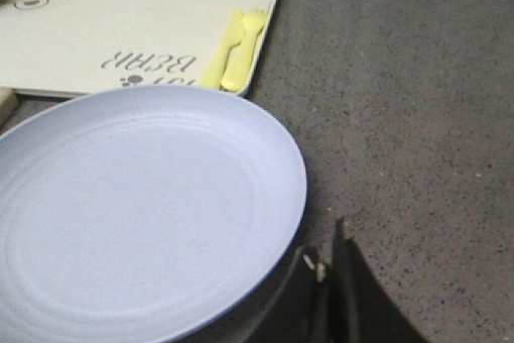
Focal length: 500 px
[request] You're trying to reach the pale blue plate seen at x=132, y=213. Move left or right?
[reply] left
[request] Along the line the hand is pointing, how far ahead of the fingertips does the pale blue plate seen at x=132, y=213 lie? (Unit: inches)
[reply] 8.2 inches
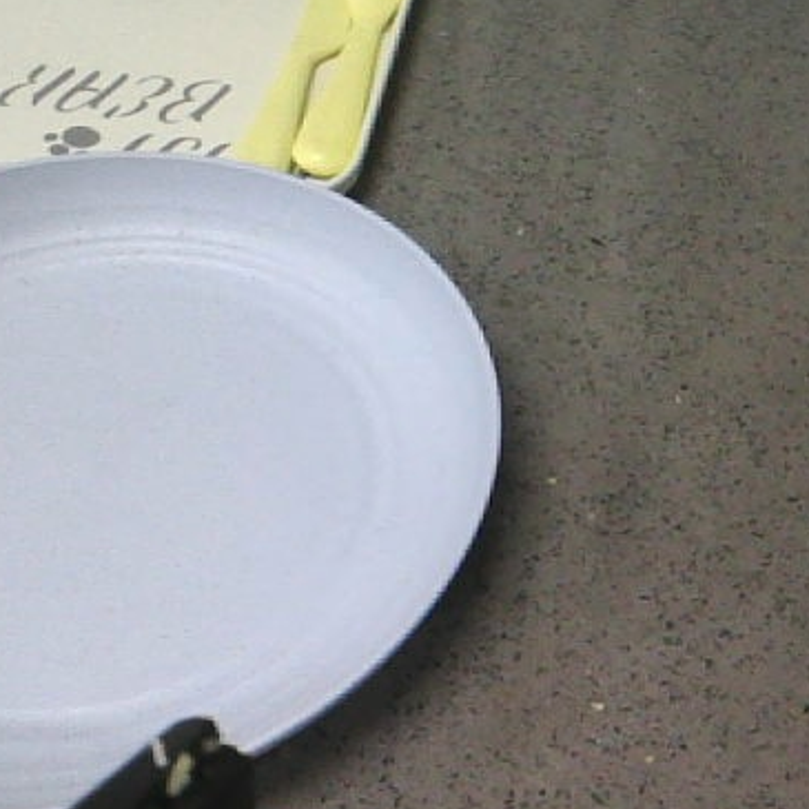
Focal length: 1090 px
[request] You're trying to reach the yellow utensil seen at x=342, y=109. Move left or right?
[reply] left
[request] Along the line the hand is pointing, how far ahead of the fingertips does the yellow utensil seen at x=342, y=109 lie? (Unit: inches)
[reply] 13.5 inches
